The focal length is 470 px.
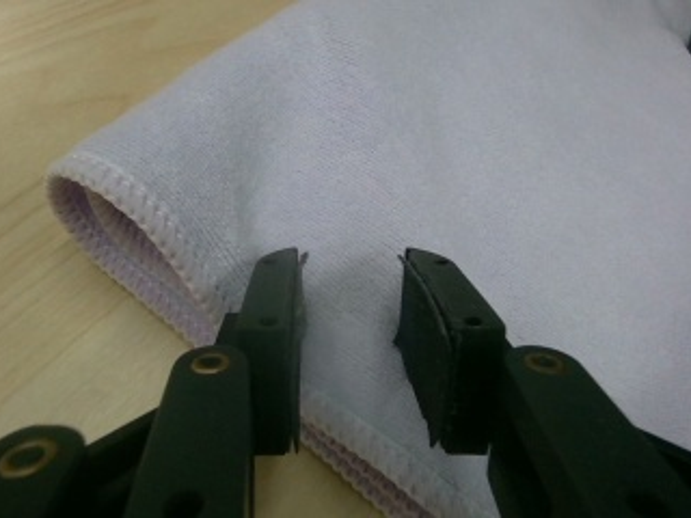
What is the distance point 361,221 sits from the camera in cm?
11.1

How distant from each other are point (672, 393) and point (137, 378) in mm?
128

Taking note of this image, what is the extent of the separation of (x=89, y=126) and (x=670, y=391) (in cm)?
16.6

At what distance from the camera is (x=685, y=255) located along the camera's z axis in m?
0.160

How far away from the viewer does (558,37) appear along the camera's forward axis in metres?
0.194

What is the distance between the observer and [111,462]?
6.0cm

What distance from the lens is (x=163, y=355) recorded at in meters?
0.099

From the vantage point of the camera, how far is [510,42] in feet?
0.597

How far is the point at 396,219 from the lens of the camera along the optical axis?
0.382ft

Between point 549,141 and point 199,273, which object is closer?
point 199,273

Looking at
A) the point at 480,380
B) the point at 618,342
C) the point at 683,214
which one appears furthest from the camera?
the point at 683,214

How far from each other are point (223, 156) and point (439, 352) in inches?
2.29

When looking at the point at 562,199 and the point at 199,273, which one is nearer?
the point at 199,273

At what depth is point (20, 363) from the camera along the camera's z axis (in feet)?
0.304

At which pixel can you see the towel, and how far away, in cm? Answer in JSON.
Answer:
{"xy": [495, 162], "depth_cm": 14.8}

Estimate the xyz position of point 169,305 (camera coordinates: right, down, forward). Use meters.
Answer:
(-0.035, 0.009, 0.091)

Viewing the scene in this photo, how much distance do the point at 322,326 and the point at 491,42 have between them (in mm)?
138

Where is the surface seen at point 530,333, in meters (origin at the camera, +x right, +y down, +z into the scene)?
(0.043, 0.018, 0.114)
